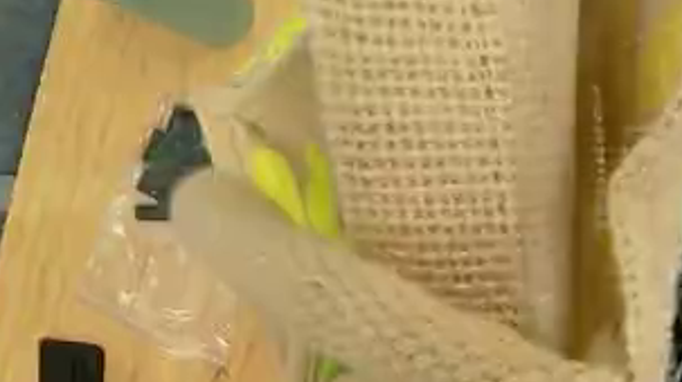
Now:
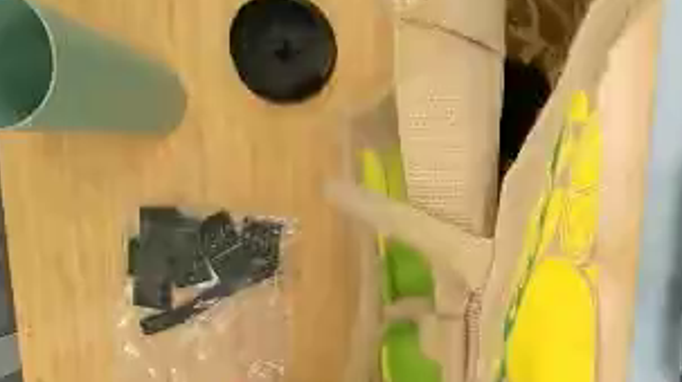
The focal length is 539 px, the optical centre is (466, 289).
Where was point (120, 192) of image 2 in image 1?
[161, 83]
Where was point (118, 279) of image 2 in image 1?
[129, 161]
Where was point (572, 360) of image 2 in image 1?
hidden
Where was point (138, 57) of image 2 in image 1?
out of view
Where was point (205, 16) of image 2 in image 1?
out of view
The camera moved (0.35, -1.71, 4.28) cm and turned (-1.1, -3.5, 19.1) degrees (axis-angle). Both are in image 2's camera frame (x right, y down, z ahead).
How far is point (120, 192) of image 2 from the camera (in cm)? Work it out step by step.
Match in image 1: (161, 83)
Lens distortion: small
With the camera's turn undone = (161, 83) rotated by (1.1, 3.5, -19.1) degrees = (151, 182)
Shift in x = 151 - 120 = 31 px
Pixels from centre = 151 - 466 = -315 px
Depth = (focal length * move right - pixels from centre * move ahead) / shift = (539 * 0.35 - (-315) * 4.28) / 31 = (188.65 - (-1348.2)) / 31 = 1536.85 / 31 = 49.6 cm
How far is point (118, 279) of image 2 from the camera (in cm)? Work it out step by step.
Match in image 1: (129, 161)
Lens distortion: small
With the camera's turn undone = (129, 161) rotated by (1.1, 3.5, -19.1) degrees = (148, 263)
Shift in x = 148 - 118 = 30 px
Pixels from centre = 148 - 466 = -318 px
Depth = (focal length * move right - pixels from centre * move ahead) / shift = (539 * 0.35 - (-318) * 4.28) / 30 = (188.65 - (-1361.04)) / 30 = 1549.69 / 30 = 51.7 cm
